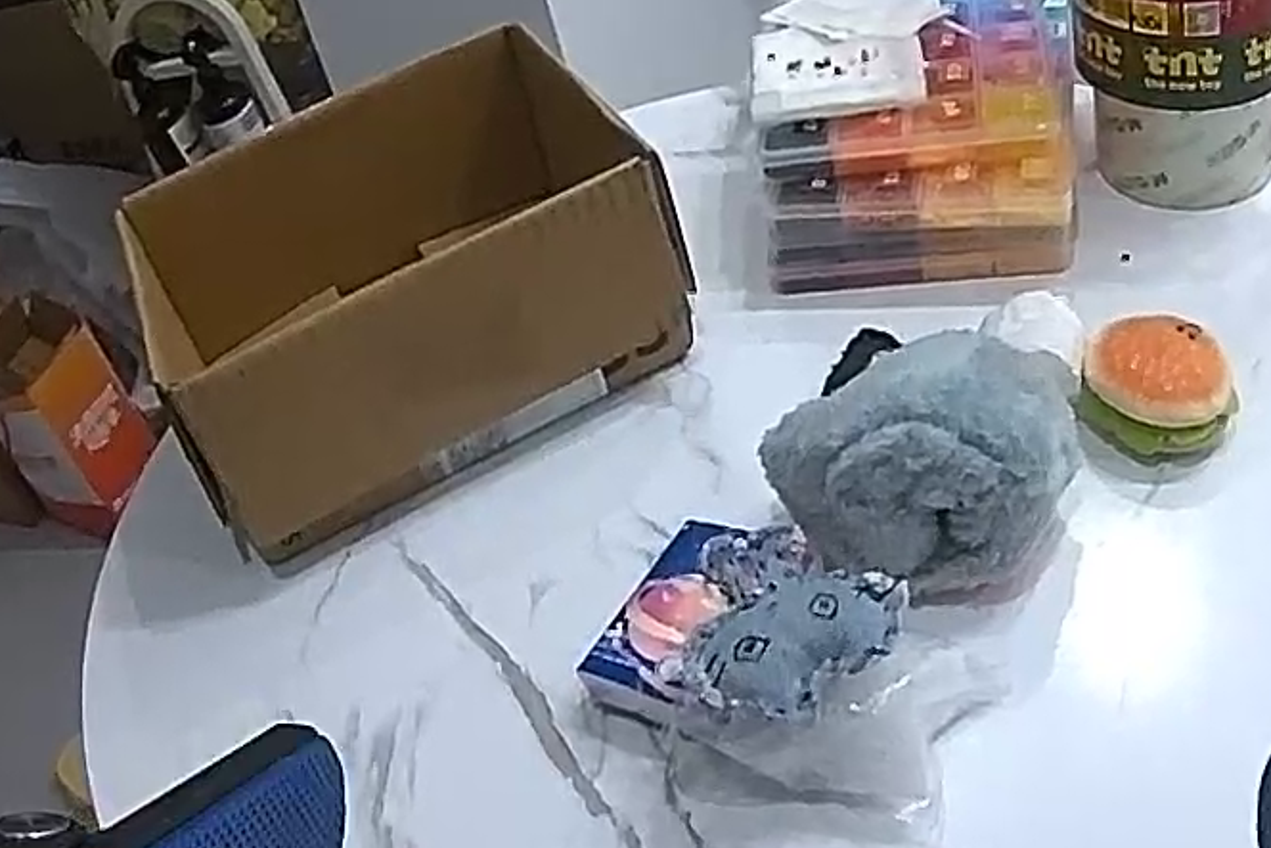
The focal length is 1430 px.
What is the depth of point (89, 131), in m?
1.754
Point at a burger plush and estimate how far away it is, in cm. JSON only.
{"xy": [1155, 397], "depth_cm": 48.9}
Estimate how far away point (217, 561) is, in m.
0.545
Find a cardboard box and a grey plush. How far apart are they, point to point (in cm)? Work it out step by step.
Cardboard box: pixel (335, 362), depth ≈ 49.5 cm
Grey plush: pixel (931, 473), depth ≈ 43.4 cm
Difference in the image plane ≈ 20.9 cm
Depth difference = 49.5 − 43.4 = 6.1 cm
Distance = √(difference in the image plane² + depth difference²) = √(20.9² + 6.1²) = 21.8 cm
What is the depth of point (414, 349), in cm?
50.9
